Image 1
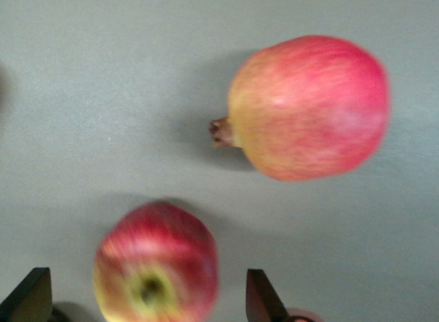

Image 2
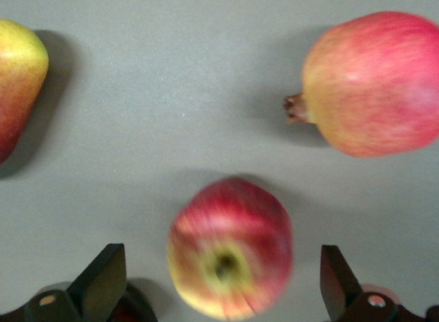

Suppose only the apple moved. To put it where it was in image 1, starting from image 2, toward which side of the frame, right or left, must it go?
left

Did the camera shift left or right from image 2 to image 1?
right

